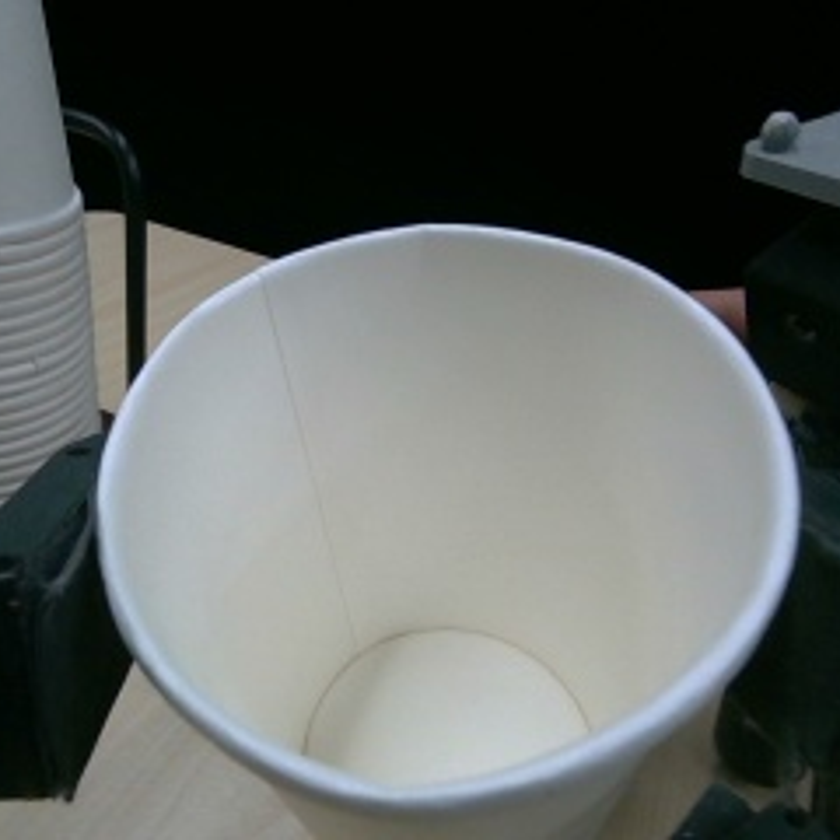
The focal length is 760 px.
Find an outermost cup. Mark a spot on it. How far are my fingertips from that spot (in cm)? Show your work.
Where the fingertips would meet: pixel (419, 463), depth ≈ 11.2 cm
Outermost cup: pixel (449, 481), depth ≈ 11.3 cm
Forward = object depth − fingertip depth = 11.3 − 11.2 = 0.1 cm
Right of the fingertips ≈ 0.5 cm
Down from the fingertips ≈ 0.3 cm
Distance = √(forward² + right² + down²) = √(0.1² + 0.5² + 0.3²) = 0.6 cm
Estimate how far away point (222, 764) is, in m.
0.195
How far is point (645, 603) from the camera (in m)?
0.091
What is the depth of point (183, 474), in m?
0.087
